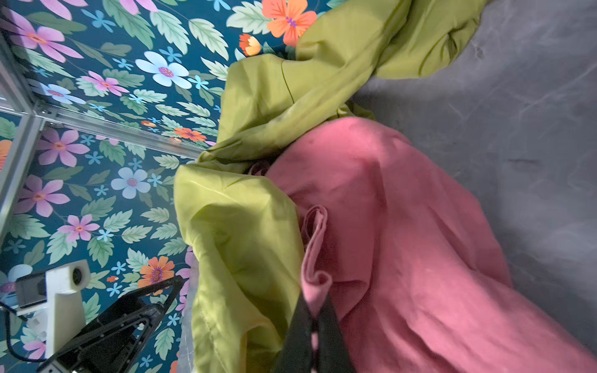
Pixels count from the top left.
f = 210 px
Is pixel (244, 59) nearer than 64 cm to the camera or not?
yes

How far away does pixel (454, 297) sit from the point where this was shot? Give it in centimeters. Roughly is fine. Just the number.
12

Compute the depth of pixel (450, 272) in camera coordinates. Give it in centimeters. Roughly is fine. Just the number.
12

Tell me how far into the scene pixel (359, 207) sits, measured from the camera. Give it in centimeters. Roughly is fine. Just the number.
18

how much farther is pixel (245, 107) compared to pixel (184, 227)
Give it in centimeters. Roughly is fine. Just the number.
9

